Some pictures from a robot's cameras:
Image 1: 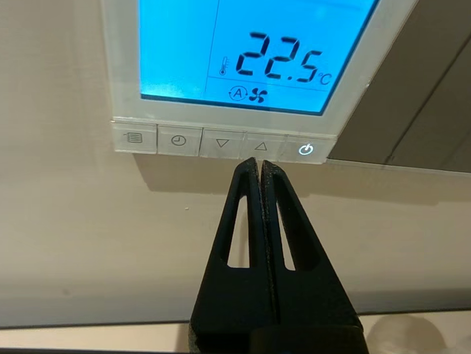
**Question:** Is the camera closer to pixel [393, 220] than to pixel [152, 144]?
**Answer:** No

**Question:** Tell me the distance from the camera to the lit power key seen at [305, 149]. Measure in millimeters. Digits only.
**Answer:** 132

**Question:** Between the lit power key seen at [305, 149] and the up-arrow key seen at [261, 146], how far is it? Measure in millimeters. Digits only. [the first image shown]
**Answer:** 19

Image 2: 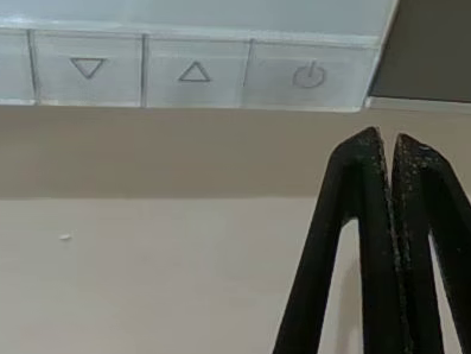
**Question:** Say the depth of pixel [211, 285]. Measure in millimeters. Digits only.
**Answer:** 202

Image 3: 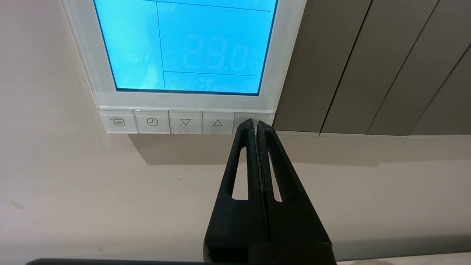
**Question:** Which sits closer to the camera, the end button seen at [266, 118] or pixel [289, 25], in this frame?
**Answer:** pixel [289, 25]

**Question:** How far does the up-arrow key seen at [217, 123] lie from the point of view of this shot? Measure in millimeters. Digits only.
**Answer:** 124

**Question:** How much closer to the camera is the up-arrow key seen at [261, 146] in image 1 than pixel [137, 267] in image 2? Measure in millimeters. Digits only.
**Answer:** 64

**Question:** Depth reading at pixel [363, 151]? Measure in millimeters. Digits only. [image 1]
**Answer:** 139

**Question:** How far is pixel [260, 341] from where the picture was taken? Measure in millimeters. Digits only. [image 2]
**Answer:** 228

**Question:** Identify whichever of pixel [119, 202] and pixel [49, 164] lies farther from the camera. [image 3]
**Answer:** pixel [119, 202]

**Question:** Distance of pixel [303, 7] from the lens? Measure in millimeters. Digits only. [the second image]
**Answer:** 116

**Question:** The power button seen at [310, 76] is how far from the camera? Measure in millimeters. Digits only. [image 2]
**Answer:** 126

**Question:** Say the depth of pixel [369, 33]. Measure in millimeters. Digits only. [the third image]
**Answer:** 103

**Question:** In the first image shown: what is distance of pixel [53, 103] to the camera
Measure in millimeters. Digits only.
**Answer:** 124

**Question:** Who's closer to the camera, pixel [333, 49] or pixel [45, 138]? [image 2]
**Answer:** pixel [333, 49]

